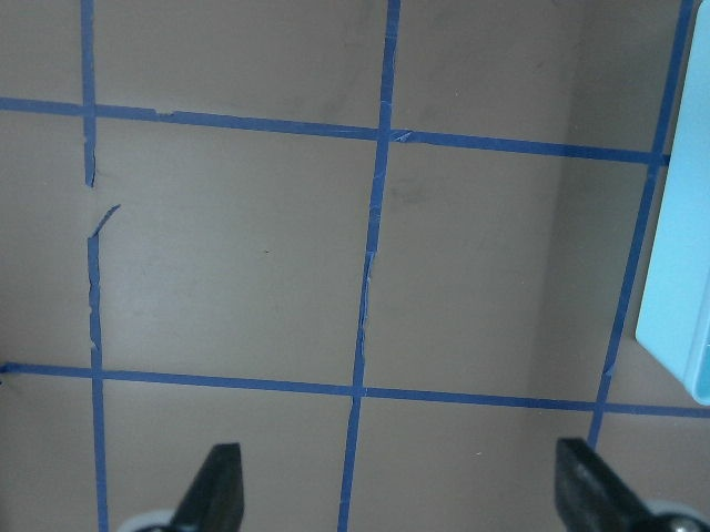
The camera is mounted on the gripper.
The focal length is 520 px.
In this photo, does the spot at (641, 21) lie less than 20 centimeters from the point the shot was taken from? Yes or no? no
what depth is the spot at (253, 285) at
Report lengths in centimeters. approximately 46.8 centimeters
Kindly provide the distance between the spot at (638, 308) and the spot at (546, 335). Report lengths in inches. approximately 3.5 inches
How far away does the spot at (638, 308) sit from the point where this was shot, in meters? approximately 0.480 meters
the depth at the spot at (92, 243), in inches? approximately 17.9 inches
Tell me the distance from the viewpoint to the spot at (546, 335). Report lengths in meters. approximately 0.485 meters
